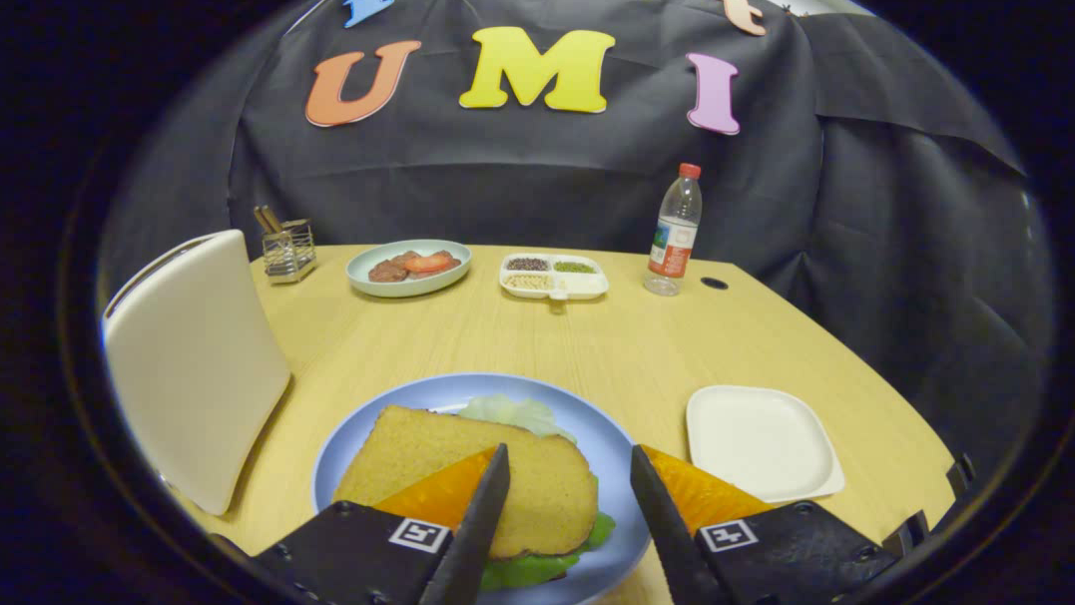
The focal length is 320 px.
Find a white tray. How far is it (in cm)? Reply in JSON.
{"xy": [570, 287], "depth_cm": 47.2}
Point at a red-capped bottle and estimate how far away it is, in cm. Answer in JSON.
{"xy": [681, 204], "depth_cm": 44.1}
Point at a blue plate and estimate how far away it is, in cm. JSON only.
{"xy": [437, 393], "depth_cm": 22.8}
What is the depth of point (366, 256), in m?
0.459
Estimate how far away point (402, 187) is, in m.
0.629
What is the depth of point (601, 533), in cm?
13.5
